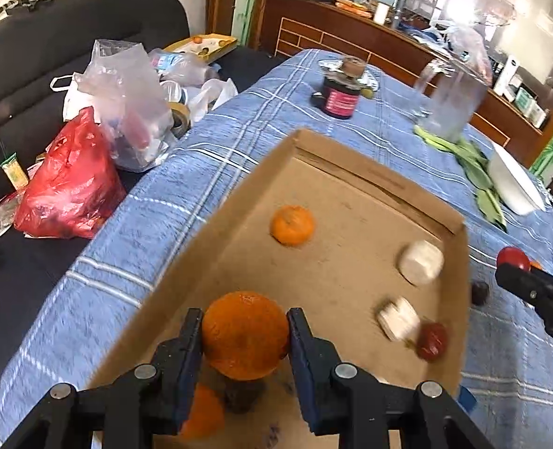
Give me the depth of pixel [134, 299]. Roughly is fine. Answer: 17 cm
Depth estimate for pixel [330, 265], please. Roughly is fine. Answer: 23 cm
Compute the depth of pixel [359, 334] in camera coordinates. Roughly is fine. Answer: 20 cm
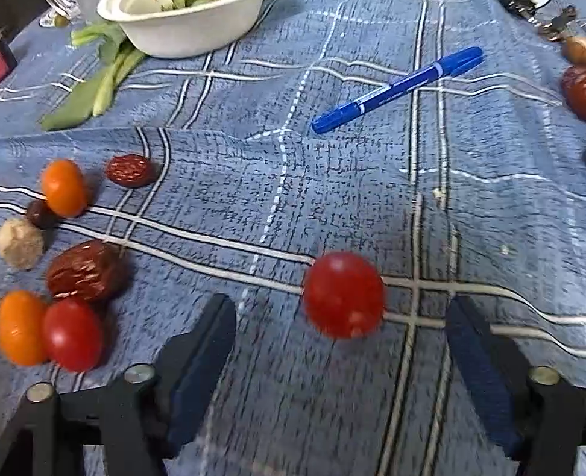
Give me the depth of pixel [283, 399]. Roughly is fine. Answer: 13 cm
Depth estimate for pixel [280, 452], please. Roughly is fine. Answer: 12 cm
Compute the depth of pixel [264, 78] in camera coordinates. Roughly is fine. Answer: 23 cm
